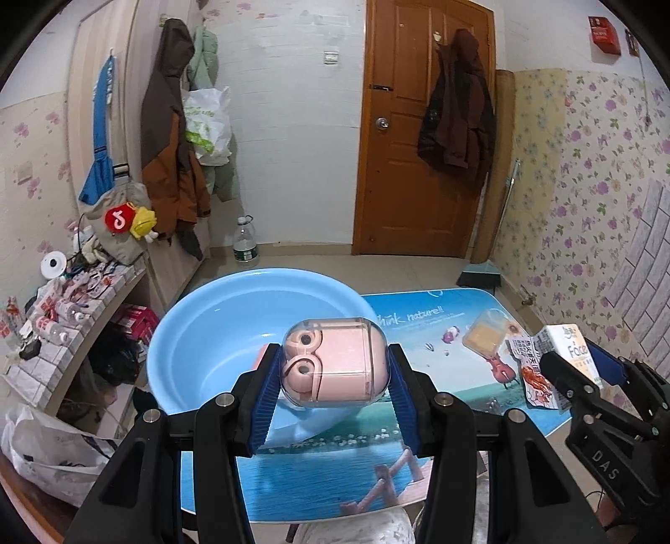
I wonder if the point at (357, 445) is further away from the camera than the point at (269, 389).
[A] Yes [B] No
A
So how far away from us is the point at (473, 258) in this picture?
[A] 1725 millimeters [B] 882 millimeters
A
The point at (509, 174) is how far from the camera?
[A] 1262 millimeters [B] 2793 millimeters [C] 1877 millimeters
A
